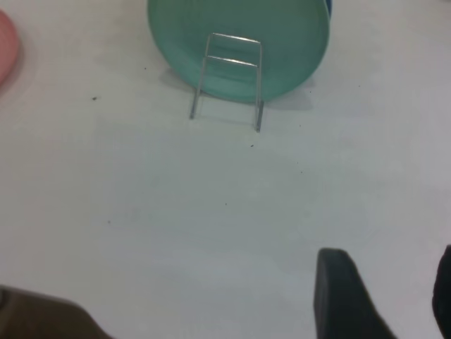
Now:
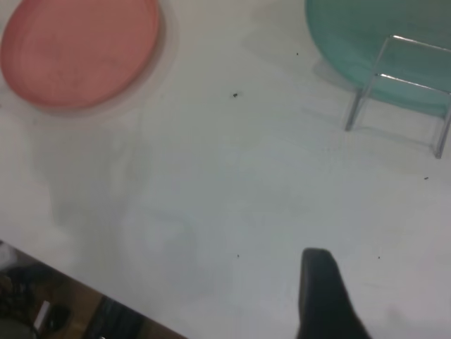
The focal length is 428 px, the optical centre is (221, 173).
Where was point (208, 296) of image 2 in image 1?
[84, 260]
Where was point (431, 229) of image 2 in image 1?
[260, 179]
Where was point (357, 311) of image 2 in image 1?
[215, 246]
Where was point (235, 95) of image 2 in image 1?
[94, 98]
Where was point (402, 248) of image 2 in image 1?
[242, 195]
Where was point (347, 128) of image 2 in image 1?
[190, 117]
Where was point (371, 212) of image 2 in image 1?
[216, 173]
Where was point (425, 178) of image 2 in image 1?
[251, 146]
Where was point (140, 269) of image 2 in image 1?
[11, 249]
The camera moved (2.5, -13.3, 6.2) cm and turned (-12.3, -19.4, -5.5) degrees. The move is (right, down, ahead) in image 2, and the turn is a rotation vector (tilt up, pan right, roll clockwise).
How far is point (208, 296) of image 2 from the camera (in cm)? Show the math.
In image 1: (84, 260)
Lens distortion: small
Without the rotation = (84, 260) rotated by (12.3, 19.4, 5.5) degrees = (232, 158)
Shift in y = 158 - 296 = -138 px
Pixels from centre = 158 - 173 = -15 px
Depth = (focal length * move down - pixels from centre * move ahead) / shift = (428 * (-13.3) - (-15) * 6.2) / (-138) = (-5692.4 - (-93)) / (-138) = -5599.4 / (-138) = 40.6 cm
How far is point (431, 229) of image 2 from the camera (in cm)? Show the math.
In image 1: (260, 179)
Lens distortion: small
Without the rotation = (260, 179) rotated by (12.3, 19.4, 5.5) degrees = (424, 93)
Shift in y = 93 - 229 = -136 px
Pixels from centre = 93 - 173 = -80 px
Depth = (focal length * move down - pixels from centre * move ahead) / shift = (428 * (-13.3) - (-80) * 6.2) / (-136) = (-5692.4 - (-496)) / (-136) = -5196.4 / (-136) = 38.2 cm
